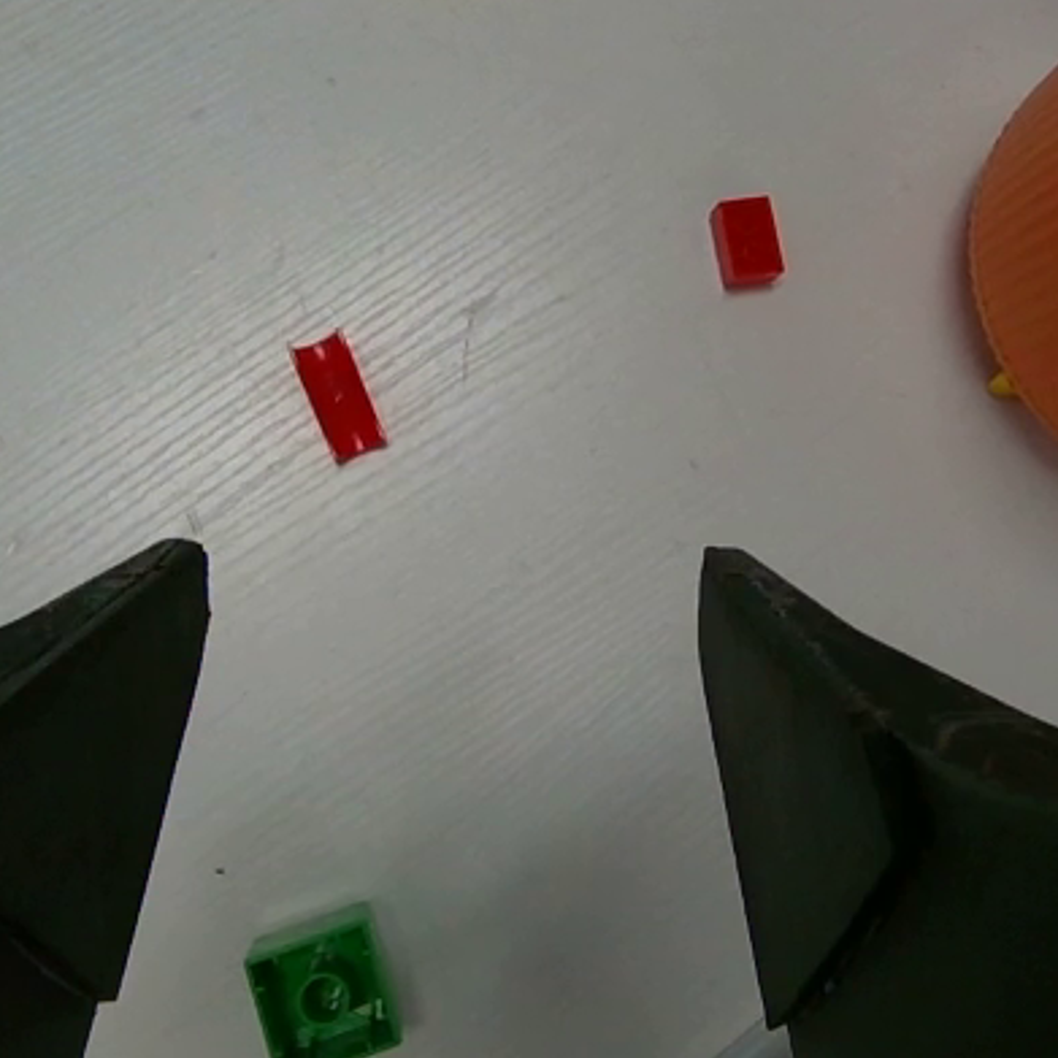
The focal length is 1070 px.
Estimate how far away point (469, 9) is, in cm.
32.8
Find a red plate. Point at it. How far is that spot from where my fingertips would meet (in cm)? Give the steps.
Where the fingertips would meet: pixel (447, 566), depth ≈ 14.9 cm
Red plate: pixel (339, 396), depth ≈ 29.6 cm
Ahead = object depth - fingertip depth = 29.6 - 14.9 = 14.7 cm
Right of the fingertips ≈ -3.5 cm
Down from the fingertips ≈ -3.1 cm
Total distance = √(ahead² + right² + down²) = √(14.7² + (-3.5)² + (-3.1)²) = 15.4 cm
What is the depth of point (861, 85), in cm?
33.4
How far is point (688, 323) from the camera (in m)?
0.317
